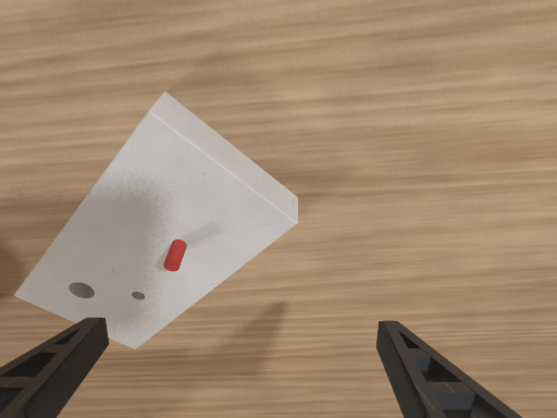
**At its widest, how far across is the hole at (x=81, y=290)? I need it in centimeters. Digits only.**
1

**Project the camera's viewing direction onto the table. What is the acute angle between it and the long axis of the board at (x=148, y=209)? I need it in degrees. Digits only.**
41

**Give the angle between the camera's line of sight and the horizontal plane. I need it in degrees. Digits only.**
52

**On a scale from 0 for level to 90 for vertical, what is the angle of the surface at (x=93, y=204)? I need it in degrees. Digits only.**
0

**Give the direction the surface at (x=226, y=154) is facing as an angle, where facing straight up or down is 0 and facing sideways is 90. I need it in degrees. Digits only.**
90

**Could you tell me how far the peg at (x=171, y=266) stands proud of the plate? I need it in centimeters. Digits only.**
1

